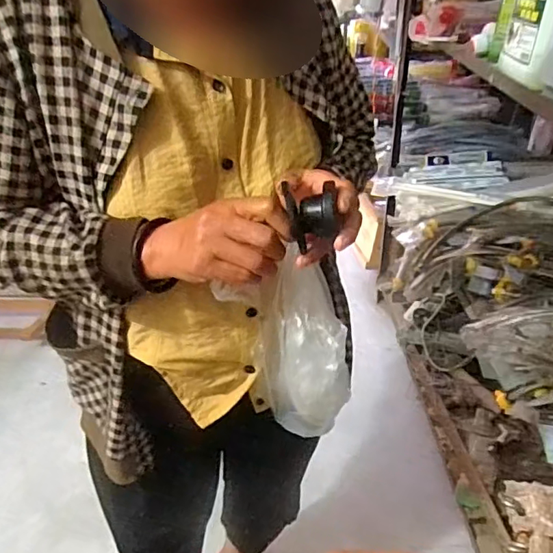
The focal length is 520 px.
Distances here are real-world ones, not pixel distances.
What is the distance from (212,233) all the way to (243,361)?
9.07 inches

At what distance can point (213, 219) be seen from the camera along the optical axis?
0.457 metres

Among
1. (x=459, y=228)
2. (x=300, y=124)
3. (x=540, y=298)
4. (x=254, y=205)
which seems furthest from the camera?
(x=459, y=228)

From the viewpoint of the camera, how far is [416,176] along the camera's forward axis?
1.792 metres

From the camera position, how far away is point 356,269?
7.765ft

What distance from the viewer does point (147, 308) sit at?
2.007ft

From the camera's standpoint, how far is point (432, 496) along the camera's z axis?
1.717 m

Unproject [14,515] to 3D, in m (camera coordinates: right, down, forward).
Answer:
(-0.770, 0.702, 1.539)

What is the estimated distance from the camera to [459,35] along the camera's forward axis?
1226mm

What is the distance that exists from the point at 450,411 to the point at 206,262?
57.12 inches

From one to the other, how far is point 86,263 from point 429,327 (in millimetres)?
1532

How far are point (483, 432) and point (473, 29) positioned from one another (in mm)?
1089

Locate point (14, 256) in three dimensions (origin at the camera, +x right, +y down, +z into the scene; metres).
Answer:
(-0.274, -0.020, 0.547)

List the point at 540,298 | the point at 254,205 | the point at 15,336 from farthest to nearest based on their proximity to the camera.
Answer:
the point at 15,336, the point at 540,298, the point at 254,205

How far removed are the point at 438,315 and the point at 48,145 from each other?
61.43 inches

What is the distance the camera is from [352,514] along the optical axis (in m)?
1.626

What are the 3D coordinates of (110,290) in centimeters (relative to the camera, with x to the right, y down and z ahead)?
(-17.0, 1.4, 53.5)

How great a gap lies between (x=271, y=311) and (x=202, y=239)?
16.5cm

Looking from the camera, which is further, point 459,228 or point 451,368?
point 451,368

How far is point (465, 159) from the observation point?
184.6 cm

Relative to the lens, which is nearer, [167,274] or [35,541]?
[167,274]

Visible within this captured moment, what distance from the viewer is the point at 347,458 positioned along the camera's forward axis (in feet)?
5.455

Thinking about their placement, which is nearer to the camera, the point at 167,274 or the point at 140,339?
the point at 167,274
